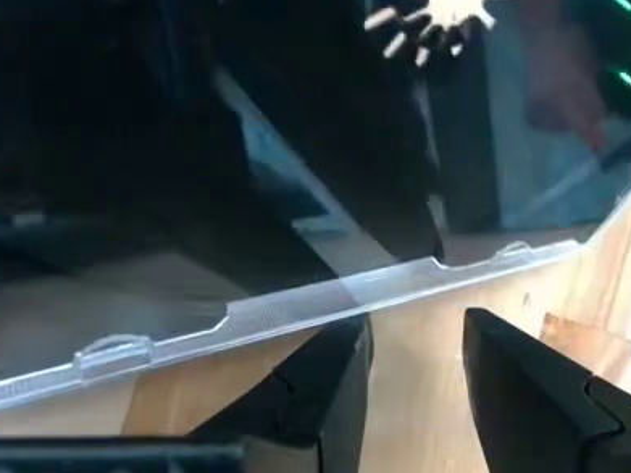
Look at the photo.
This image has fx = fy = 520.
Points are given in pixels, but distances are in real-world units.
how far between the spot at (249, 426) and the spot at (496, 360)
42 mm

Find the distance between the spot at (515, 441) and the camera.
74 mm from the camera.

The spot at (505, 354) and the spot at (62, 452): which one is nearer to the camera?
The spot at (62, 452) is in front.

How far is the spot at (496, 360) from where the picture was taken?
It's roughly 82 mm from the lens.

Checking: how far is the spot at (278, 412) from my camera right now?
It's 65 mm away.

